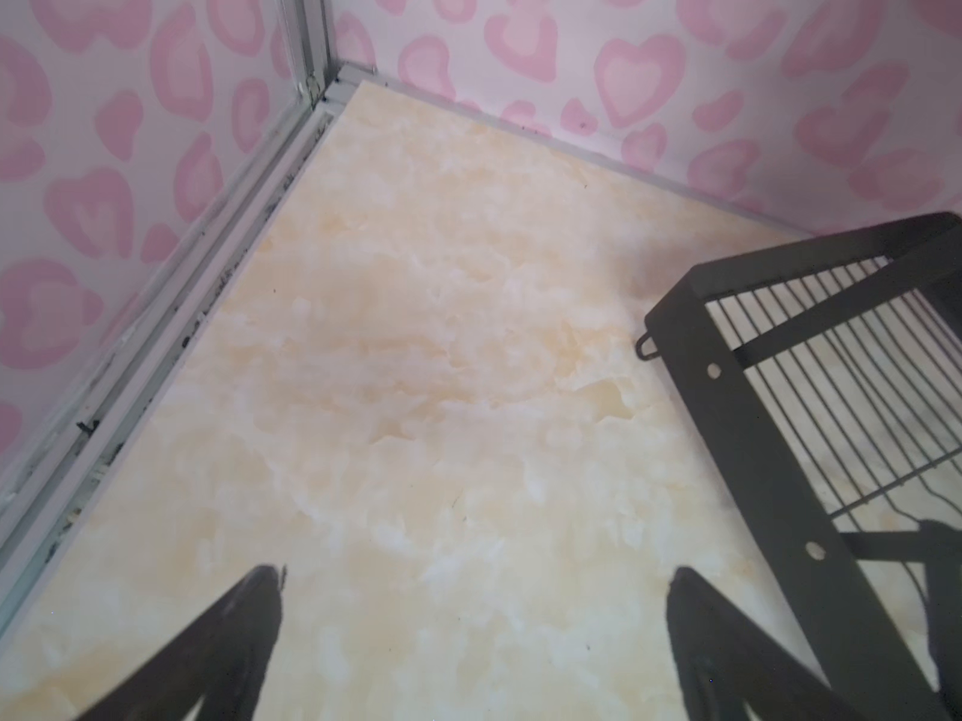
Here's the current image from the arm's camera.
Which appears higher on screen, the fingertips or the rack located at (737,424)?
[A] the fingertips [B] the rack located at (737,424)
[B] the rack located at (737,424)
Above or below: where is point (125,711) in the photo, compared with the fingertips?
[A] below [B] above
[A] below
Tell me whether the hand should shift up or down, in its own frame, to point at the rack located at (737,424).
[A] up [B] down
[B] down
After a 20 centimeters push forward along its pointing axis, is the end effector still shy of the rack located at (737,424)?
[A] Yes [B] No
[B] No
